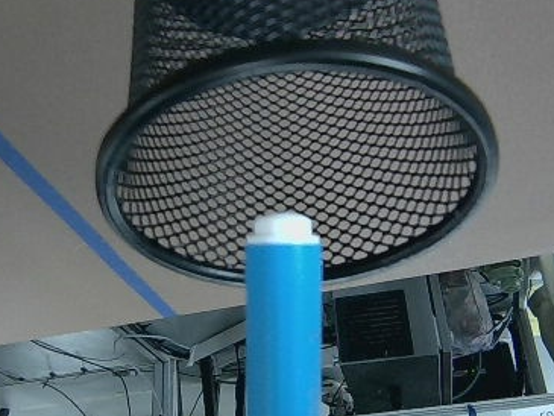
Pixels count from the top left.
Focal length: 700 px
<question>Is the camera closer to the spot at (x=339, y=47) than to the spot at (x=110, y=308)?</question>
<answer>Yes</answer>
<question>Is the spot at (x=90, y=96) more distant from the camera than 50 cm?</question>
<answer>No</answer>
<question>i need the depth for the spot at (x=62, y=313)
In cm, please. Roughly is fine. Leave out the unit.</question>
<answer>42</answer>
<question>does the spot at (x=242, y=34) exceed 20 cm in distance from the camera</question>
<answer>No</answer>
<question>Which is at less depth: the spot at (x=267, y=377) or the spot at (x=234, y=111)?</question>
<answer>spot at (x=267, y=377)</answer>
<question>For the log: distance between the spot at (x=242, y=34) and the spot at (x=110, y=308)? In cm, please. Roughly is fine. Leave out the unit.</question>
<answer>31</answer>
